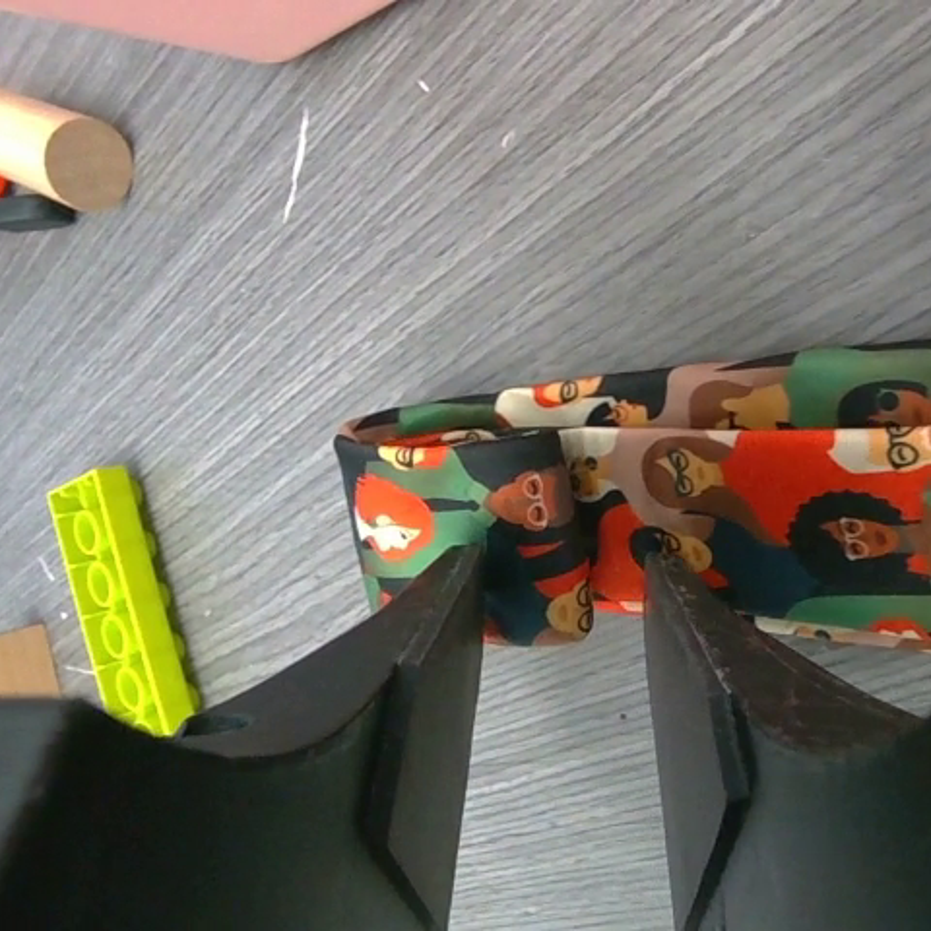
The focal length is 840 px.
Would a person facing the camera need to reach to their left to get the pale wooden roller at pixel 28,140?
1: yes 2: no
2
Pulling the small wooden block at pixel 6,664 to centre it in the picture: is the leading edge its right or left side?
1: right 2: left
1
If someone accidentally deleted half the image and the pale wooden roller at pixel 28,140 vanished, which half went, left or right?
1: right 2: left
2
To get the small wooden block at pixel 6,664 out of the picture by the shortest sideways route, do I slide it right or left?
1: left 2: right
1
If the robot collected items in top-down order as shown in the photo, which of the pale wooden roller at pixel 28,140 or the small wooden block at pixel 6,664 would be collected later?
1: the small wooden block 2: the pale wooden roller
1
